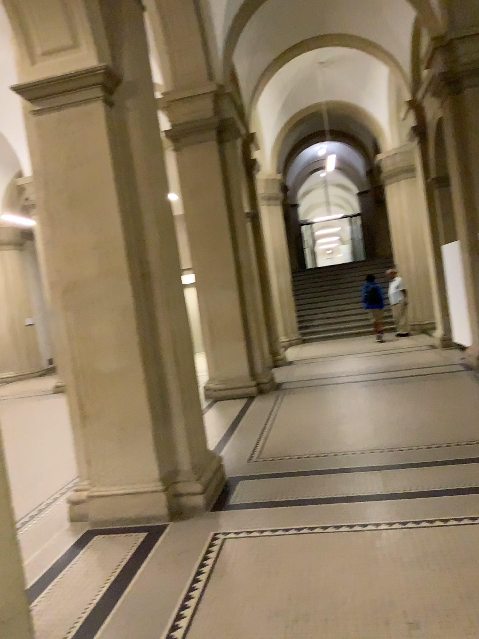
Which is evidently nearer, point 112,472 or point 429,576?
point 429,576

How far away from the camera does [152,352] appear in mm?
3938

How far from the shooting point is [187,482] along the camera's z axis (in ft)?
13.0

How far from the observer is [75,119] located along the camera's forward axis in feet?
12.3

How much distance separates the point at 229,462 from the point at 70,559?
5.93 ft

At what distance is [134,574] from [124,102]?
317cm

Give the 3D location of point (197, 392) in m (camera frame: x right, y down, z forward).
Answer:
(-0.36, 0.62, 4.41)

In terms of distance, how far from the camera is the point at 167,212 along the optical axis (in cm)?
409

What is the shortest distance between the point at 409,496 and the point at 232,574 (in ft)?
4.59

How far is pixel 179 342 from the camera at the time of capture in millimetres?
4133

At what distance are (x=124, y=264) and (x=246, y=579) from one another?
7.23ft

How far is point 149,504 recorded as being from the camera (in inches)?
151

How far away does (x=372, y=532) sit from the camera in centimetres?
317

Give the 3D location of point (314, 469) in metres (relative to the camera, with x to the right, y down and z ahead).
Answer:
(0.62, 1.27, 4.45)

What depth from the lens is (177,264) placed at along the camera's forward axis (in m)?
4.24

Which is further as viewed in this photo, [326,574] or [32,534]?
[32,534]

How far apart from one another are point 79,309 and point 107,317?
22 centimetres

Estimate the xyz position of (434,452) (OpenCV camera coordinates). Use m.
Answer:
(1.60, 1.11, 4.39)

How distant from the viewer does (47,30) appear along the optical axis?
3.68m

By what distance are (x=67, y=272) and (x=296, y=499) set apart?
2351mm
